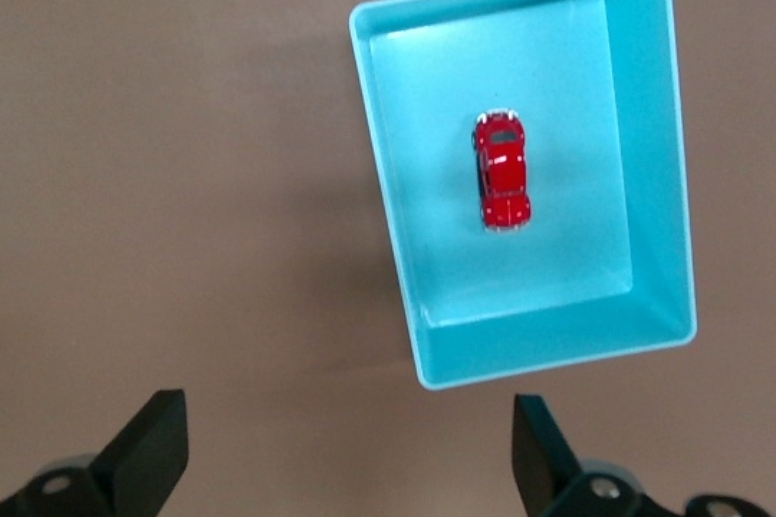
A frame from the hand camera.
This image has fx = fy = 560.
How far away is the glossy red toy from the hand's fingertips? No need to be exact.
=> 371 mm
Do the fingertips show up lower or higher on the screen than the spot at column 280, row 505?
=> higher
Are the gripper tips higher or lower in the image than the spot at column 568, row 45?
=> lower
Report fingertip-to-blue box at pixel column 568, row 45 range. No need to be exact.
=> 439 mm
